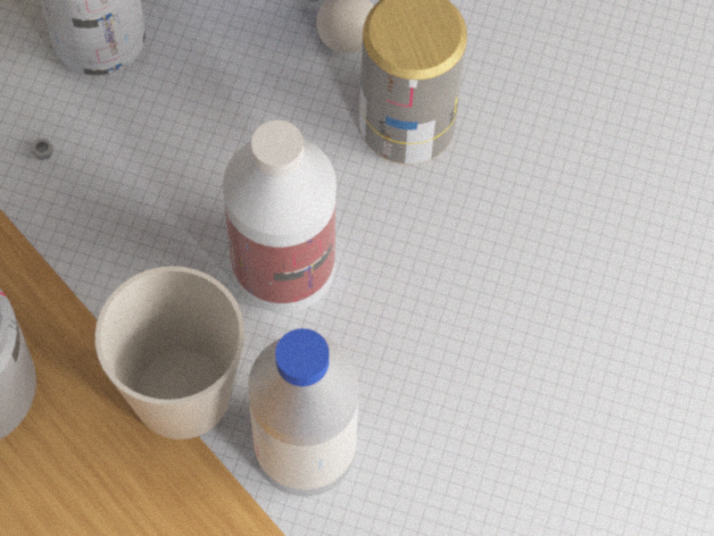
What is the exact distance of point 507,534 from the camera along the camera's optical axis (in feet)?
3.772

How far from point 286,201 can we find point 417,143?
0.539 feet

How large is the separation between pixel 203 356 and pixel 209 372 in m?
0.011

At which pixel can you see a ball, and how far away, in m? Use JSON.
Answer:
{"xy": [343, 23], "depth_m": 1.256}

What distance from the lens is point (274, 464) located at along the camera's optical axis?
111.6cm

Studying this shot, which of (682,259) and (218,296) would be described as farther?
(682,259)

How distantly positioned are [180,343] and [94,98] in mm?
200

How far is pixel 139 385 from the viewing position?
1.181 metres

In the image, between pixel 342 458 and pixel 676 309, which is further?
pixel 676 309

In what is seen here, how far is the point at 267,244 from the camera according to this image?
111.5 centimetres

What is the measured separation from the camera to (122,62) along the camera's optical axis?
1.270 meters

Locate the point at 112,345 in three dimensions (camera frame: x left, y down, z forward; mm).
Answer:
(148, 47, 1117)

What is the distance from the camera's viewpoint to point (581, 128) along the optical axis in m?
1.270

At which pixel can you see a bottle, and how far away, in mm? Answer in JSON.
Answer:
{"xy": [280, 219], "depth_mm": 1095}

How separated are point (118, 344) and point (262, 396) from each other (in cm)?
12.3

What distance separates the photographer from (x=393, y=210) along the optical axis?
124.1 centimetres

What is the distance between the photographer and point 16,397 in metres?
1.137

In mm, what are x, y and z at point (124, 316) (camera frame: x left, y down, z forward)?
(142, 30, 1124)
